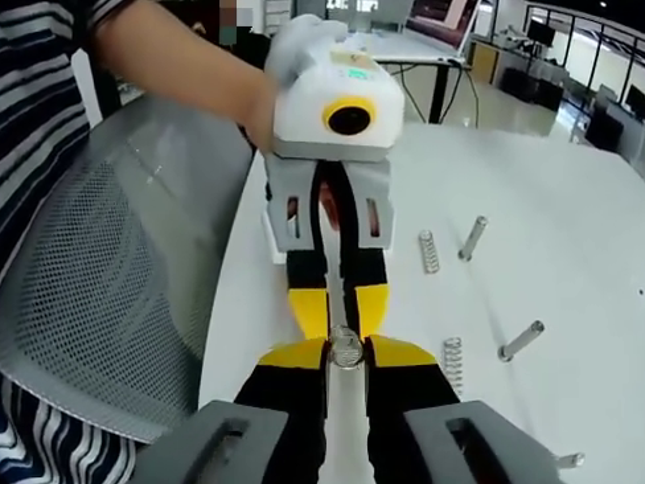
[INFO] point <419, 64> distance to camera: 45.8 cm
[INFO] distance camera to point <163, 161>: 29.0 cm
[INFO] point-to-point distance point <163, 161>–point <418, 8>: 77.5 cm
